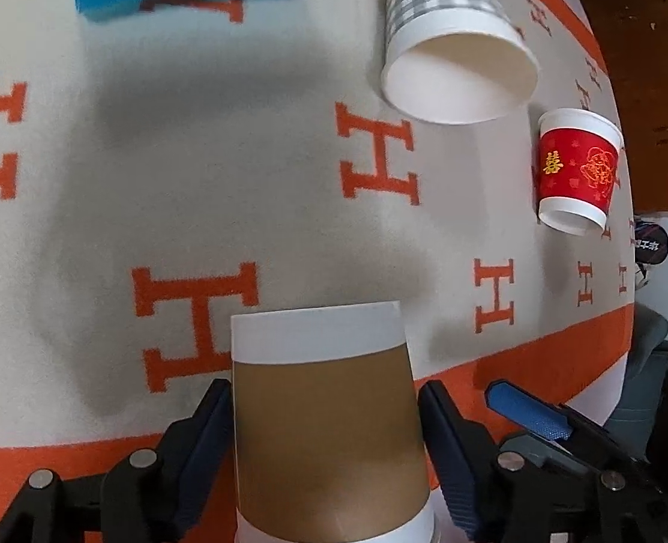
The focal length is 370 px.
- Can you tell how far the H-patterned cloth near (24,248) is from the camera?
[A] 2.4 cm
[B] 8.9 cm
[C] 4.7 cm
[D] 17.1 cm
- [B]
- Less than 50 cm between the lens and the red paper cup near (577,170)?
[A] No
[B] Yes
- [B]
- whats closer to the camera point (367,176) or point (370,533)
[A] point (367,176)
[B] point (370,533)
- [B]
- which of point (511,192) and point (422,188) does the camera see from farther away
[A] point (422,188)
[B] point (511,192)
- [B]
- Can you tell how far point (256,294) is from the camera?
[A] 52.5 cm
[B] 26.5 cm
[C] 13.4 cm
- [C]
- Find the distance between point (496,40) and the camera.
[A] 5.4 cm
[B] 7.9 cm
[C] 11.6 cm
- [C]
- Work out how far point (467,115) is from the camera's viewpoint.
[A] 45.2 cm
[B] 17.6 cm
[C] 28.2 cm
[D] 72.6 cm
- [B]
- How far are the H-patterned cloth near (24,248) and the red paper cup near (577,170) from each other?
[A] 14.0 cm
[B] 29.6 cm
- [B]
